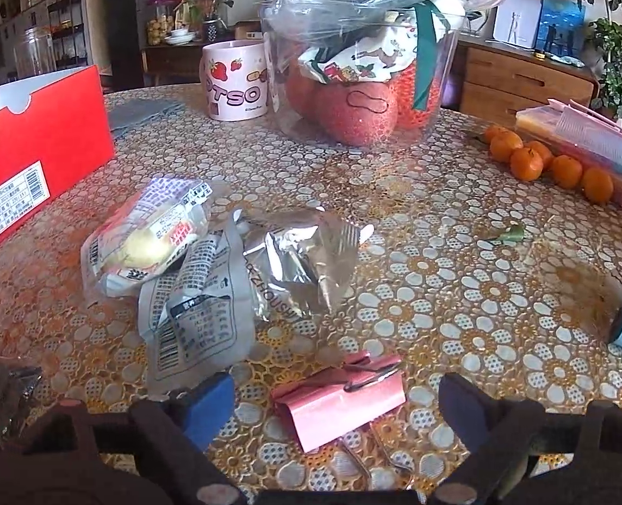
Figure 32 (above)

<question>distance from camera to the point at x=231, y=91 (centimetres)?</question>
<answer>44.2</answer>
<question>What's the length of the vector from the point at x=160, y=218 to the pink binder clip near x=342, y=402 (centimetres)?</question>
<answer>12.4</answer>
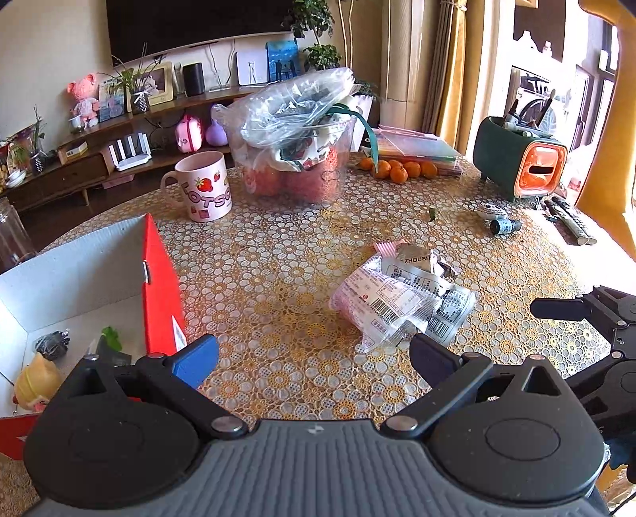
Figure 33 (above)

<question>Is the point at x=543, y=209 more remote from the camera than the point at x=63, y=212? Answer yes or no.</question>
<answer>no</answer>
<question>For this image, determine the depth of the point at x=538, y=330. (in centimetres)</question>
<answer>27.8</answer>
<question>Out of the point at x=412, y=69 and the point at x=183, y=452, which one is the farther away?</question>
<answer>point at x=412, y=69</answer>
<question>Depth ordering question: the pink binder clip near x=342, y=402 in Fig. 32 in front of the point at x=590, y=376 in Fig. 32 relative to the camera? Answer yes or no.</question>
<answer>yes</answer>
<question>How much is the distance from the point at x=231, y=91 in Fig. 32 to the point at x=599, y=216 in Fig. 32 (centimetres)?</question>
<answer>41.1</answer>
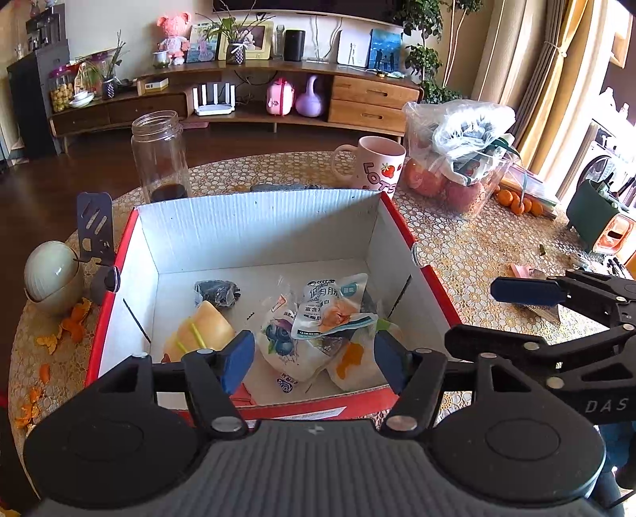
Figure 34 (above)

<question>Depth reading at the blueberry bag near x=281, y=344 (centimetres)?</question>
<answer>24.4</answer>
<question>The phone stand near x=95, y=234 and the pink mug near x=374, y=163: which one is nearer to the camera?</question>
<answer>phone stand</answer>
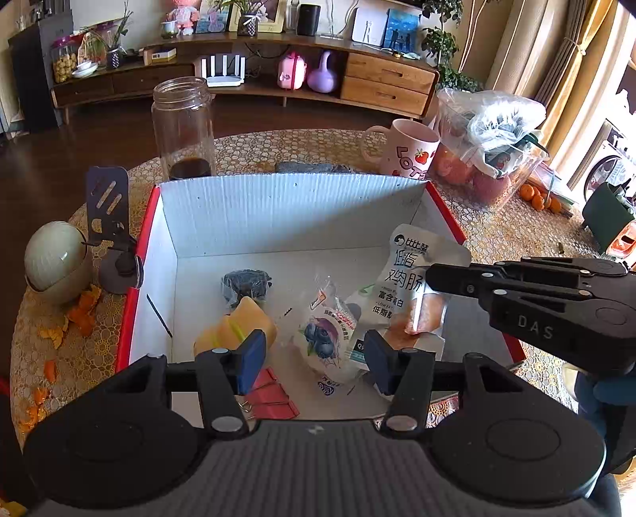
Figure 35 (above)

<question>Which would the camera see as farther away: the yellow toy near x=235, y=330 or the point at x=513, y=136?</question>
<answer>point at x=513, y=136</answer>
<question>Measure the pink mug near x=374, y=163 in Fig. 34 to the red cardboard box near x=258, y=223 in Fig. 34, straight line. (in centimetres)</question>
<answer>22.1</answer>
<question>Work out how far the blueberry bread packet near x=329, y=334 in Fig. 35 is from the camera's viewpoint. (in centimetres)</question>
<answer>22.6</answer>
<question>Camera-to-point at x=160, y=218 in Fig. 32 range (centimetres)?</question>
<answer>19.3</answer>
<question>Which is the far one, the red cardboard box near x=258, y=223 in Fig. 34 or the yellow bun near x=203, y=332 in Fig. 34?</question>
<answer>red cardboard box</answer>
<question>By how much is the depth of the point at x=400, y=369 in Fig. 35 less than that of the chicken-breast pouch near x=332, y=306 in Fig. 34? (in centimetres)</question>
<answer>17.1</answer>
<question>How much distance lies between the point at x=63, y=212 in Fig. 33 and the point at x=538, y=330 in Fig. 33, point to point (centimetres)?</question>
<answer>232.6</answer>
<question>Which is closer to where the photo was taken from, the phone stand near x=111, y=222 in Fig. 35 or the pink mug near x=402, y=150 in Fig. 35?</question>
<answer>phone stand</answer>
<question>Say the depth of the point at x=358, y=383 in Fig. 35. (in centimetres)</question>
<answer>25.4</answer>
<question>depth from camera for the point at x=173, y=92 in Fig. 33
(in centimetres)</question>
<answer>147.4</answer>
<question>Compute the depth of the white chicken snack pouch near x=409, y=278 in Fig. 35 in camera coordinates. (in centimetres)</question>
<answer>20.1</answer>
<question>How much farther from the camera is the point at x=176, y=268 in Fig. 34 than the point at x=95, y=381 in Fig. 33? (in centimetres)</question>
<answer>26.3</answer>
